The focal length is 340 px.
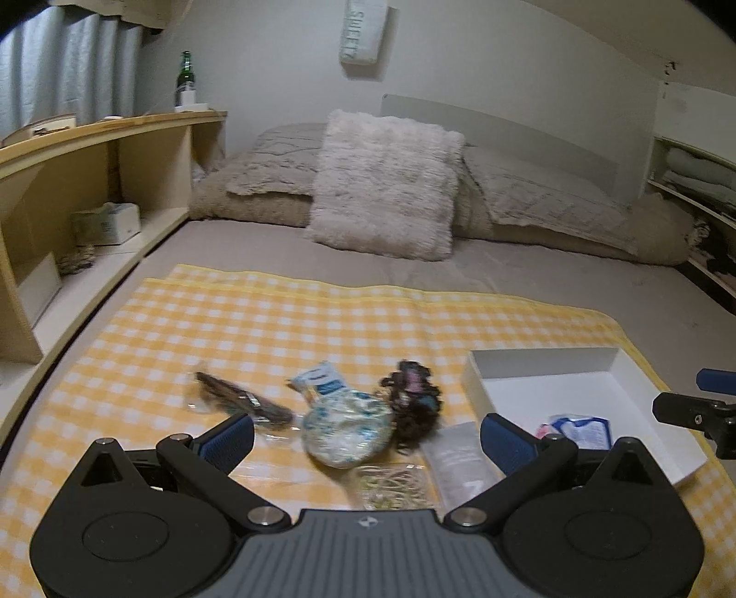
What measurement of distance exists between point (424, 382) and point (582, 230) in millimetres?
978

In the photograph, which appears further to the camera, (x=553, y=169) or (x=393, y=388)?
(x=553, y=169)

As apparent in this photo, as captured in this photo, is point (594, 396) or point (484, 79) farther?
point (484, 79)

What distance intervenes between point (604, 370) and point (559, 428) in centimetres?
26.8

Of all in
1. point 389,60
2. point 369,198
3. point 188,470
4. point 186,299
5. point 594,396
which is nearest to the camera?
point 188,470

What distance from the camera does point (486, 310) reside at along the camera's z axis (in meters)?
0.626

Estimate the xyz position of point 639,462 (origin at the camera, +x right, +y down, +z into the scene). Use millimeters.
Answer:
(75, 35, 68)

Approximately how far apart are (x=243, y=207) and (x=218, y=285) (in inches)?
14.38

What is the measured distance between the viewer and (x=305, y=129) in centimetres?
91.5

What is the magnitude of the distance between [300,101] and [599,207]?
1152 millimetres

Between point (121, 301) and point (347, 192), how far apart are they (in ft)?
1.789

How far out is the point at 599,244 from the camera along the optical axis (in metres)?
0.991

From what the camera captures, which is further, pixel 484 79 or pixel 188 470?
pixel 484 79

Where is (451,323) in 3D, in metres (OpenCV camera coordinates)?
(0.146, -0.022, 0.582)

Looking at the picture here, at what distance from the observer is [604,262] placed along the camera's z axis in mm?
983

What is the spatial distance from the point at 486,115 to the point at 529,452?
1.369 m

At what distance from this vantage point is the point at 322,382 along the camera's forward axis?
0.418m

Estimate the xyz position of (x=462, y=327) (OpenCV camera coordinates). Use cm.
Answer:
(16.2, -1.4, 57.5)

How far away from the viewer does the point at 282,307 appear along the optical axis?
557mm

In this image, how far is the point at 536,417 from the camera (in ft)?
1.345

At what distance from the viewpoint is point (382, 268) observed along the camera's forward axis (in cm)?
73.9

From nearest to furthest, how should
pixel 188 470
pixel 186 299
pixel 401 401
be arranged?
pixel 188 470 → pixel 401 401 → pixel 186 299

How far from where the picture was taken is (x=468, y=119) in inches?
42.25
